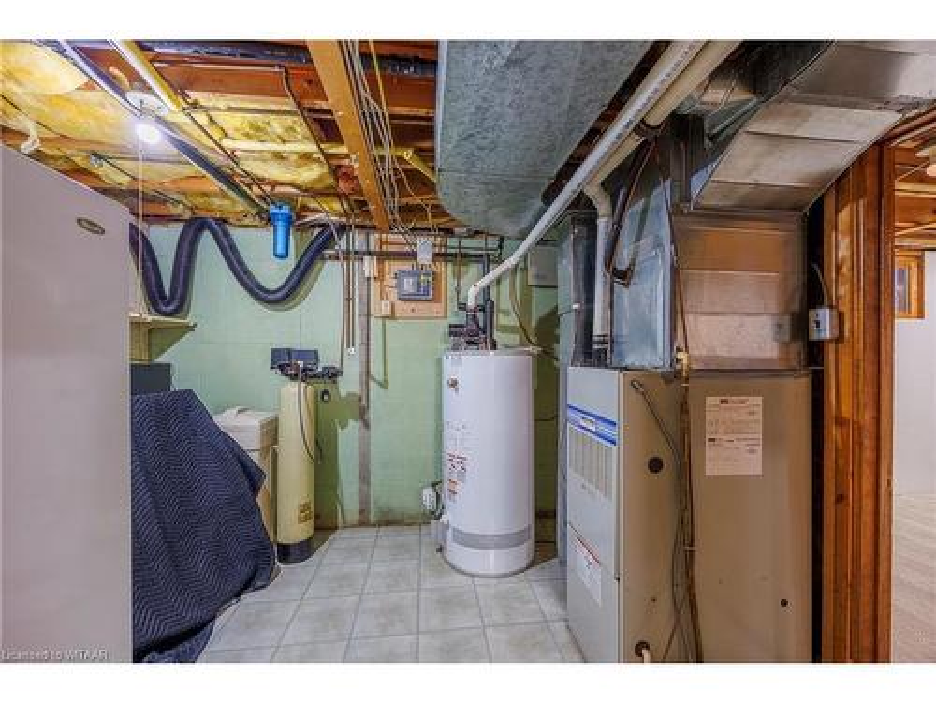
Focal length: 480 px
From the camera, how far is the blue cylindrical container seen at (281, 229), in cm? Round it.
258 cm
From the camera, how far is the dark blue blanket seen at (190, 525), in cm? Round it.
207 cm
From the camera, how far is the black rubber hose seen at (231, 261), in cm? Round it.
276 cm
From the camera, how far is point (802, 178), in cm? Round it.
148 cm
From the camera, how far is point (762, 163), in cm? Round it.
144 cm
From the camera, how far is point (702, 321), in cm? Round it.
157 cm
